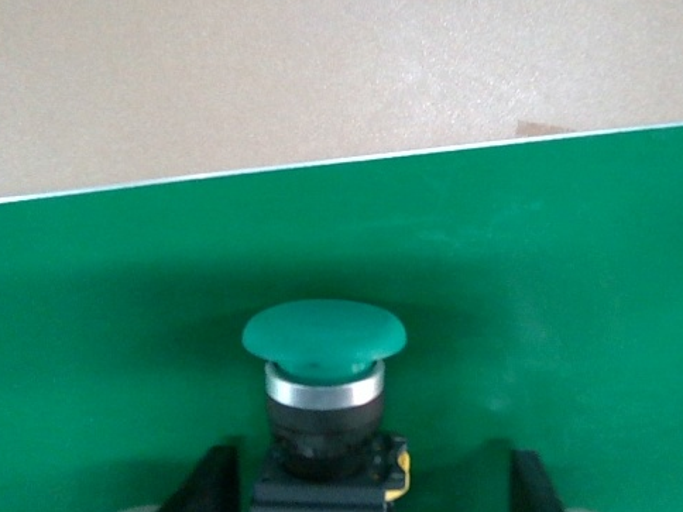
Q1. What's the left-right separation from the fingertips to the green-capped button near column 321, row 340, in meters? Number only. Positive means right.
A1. -0.012

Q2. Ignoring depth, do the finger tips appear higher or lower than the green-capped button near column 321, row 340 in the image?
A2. lower

